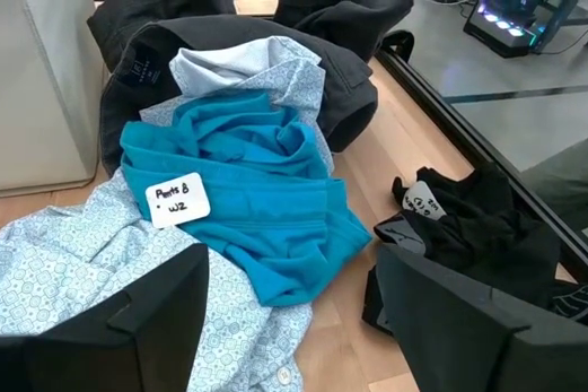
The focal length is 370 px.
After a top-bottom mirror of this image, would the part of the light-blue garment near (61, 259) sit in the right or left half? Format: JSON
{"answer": "left"}
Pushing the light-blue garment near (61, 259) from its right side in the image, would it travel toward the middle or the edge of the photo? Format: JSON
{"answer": "the edge"}
